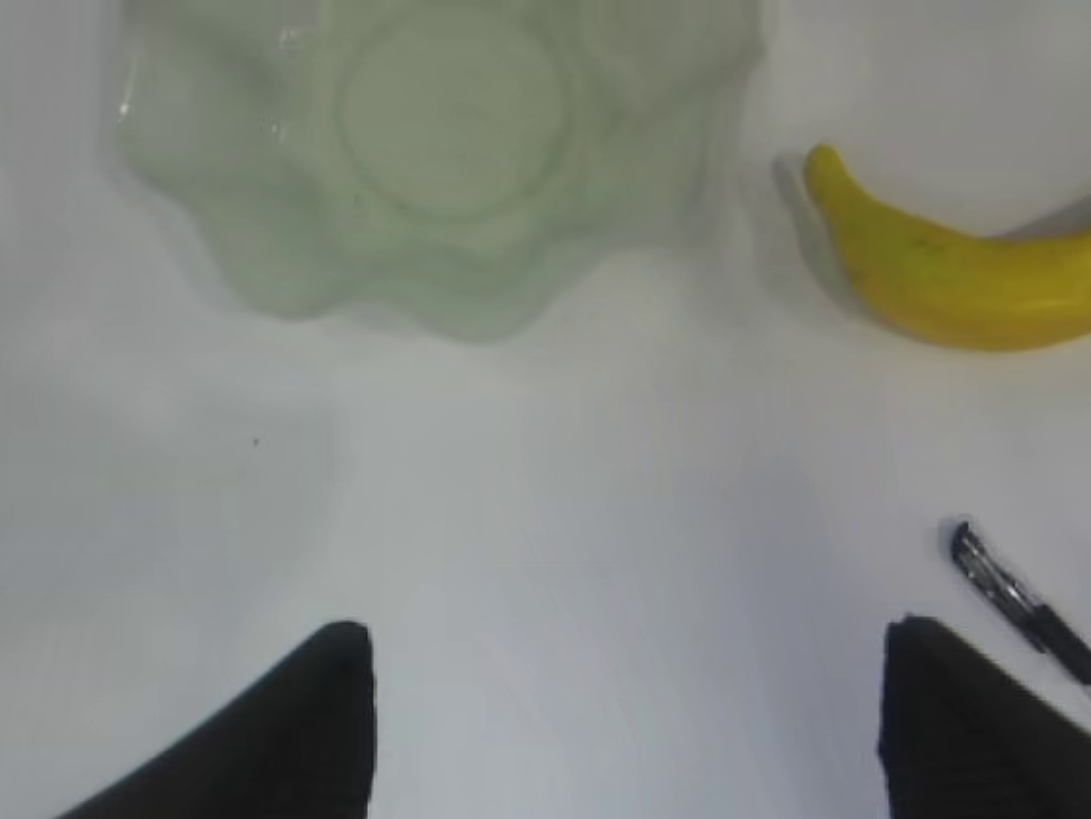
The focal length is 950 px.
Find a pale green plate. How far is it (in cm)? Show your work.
Pixel: (430, 156)
Endpoints: (135, 169), (708, 169)
Size in pixels = 708 - 135 = 573 px
Actual size ≈ 20.4 cm
Distance from the camera = focal length · actual size / size in pixels = 950 · 20.4 / 573 = 33.8 cm
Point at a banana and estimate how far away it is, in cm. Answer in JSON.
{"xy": [950, 286], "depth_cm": 33.0}
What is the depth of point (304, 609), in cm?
34.7
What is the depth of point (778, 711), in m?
0.338
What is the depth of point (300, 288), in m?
0.367
